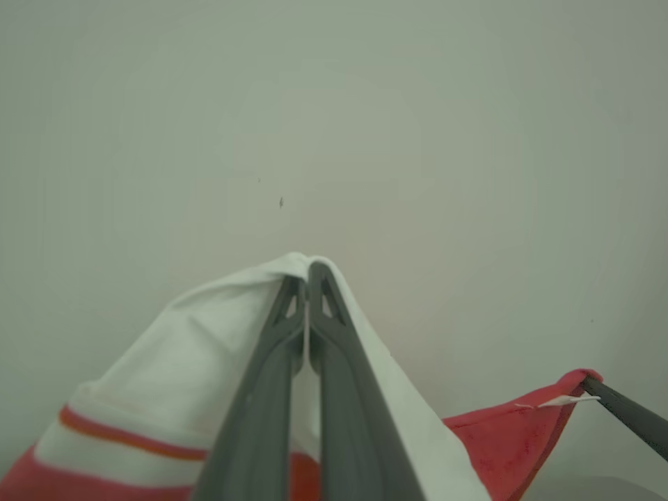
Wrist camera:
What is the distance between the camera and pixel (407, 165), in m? 0.342
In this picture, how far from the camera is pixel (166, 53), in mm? 244
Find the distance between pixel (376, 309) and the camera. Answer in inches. 14.5
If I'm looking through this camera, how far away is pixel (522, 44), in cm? 36.4
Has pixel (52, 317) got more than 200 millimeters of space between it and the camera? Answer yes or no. Yes.
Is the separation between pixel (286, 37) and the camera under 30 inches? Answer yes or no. Yes.
